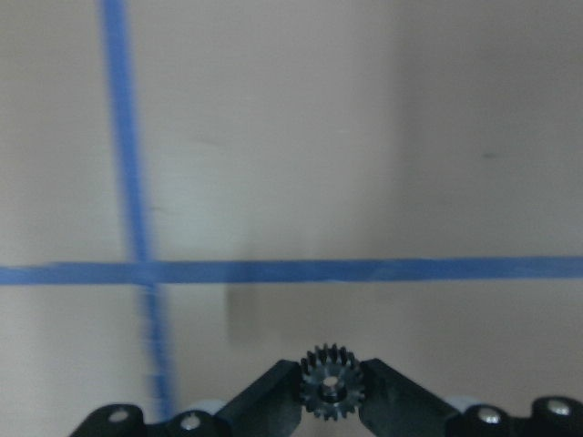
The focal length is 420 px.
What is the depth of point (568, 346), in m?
0.197
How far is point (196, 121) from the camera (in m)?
0.180
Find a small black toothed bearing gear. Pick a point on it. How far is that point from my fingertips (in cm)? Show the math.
Where the fingertips would meet: at (326, 371), depth ~ 16.0 cm
Small black toothed bearing gear: at (332, 389), depth ~ 13.1 cm
Ahead = object depth - fingertip depth = 13.1 - 16.0 = -2.9 cm
Right of the fingertips ~ 0.0 cm
Down from the fingertips ~ -0.5 cm
Distance = sqrt(ahead**2 + right**2 + down**2) = sqrt((-2.9)**2 + 0.0**2 + (-0.5)**2) = 2.9 cm
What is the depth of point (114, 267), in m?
0.188
